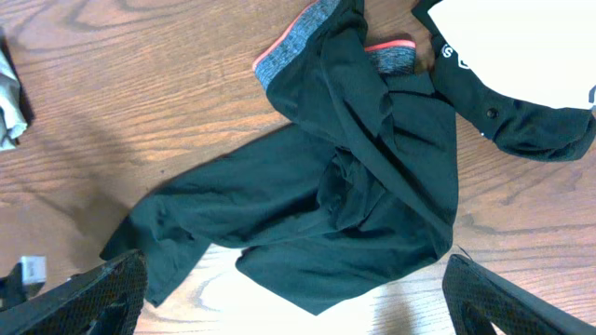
Prompt: How much approach distance remains between the fingertips and the black garment located at column 541, row 133 in centimeters?
Response: 24.1cm

Prompt: Could you tell me how far to the left or right the black garment located at column 541, row 133 is from the fingers in centimeters?
Response: 26.6cm right

